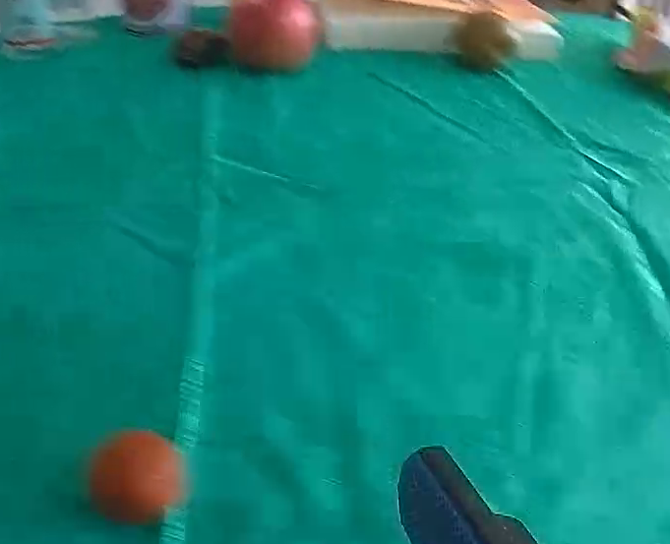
If you measured straight from pixel column 10, row 321 to pixel column 597, row 289 with a ruler, what would you get? In millimetres, please.
271
Tell me how far it is between pixel column 473, row 527 and pixel column 12, row 198. In millimetres, please.
301
Depth reading at pixel column 351, row 90? In millimetres, please.
404
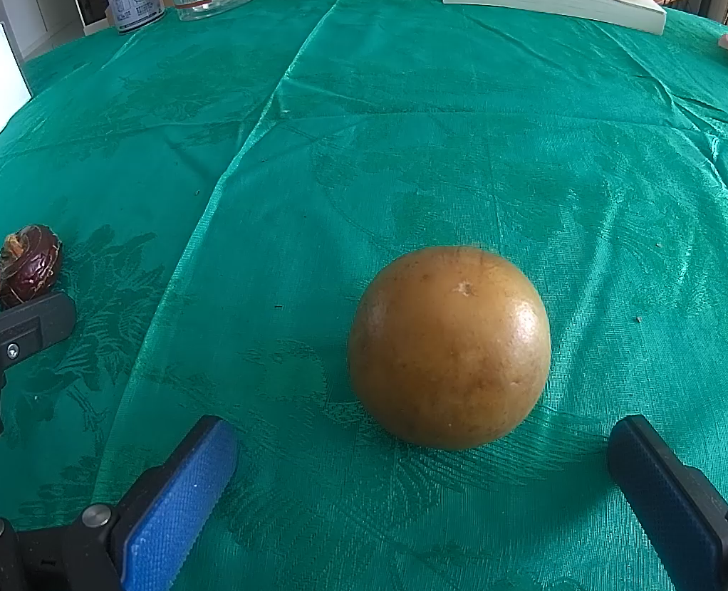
If you measured straight from pixel column 191, row 352 to pixel column 177, row 29 with a ruler, what would you get? In millimetres, please.
381
Tell me how far it is between pixel column 570, row 334 and pixel column 80, row 378. In millimetres, please.
167
Depth reading at pixel column 191, row 352? In millimetres, please.
135
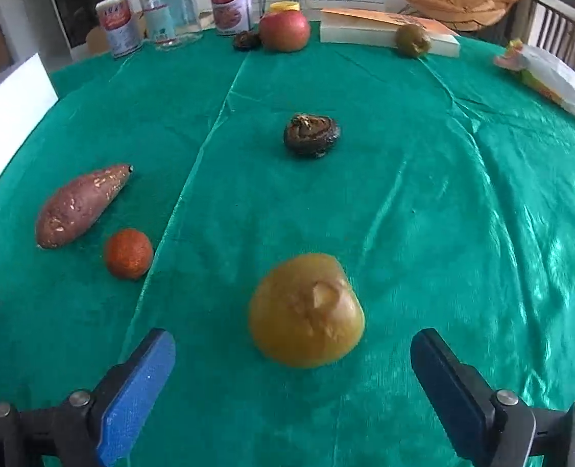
If you measured straight from pixel column 516, row 28 to pixel column 85, row 48 with a ruler, what would you get? In millimetres, please.
3833
Tell me how far it is between pixel column 169, row 390 and pixel column 520, row 316. In millimetres, please.
204
Depth reading at pixel column 489, row 31? In millimetres, please.
1611
